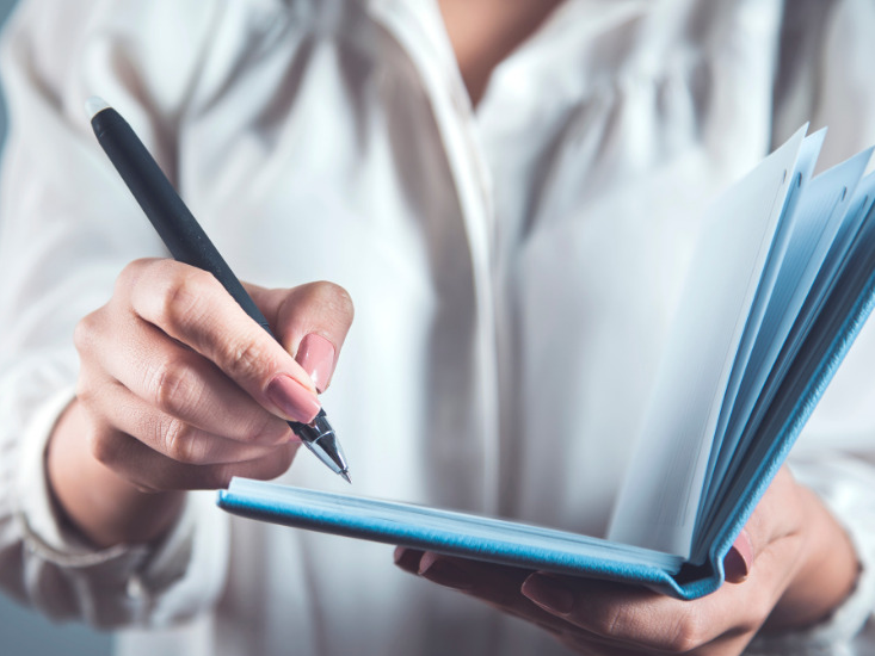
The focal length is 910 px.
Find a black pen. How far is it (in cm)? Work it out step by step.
Position in the image: (190, 246)
Opposite edges: (90, 99), (347, 478)
Apparent span = √((347 - 90)² + (478 - 99)²) = 458 px
True span ≈ 13.5 cm
Distance = focal length × true span / apparent span = 910 × 13.5 / 458 = 26.8 cm
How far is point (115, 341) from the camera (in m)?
0.276
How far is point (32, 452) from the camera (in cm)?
40.0
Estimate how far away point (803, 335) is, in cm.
24.1
